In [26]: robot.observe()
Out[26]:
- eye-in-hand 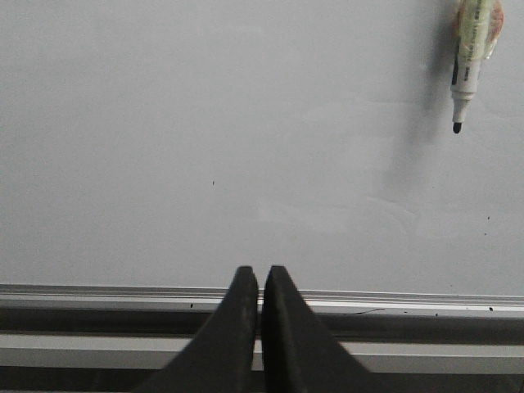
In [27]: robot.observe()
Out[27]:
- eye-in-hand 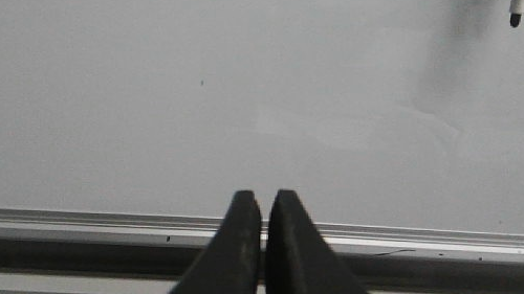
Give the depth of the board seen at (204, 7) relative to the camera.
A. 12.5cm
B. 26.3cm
B.
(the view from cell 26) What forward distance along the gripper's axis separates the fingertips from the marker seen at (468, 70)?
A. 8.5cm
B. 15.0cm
B.
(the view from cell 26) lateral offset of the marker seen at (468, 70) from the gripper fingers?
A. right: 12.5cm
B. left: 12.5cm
A.
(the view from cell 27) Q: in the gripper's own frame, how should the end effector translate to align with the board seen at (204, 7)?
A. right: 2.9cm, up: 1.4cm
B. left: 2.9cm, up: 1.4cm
B.
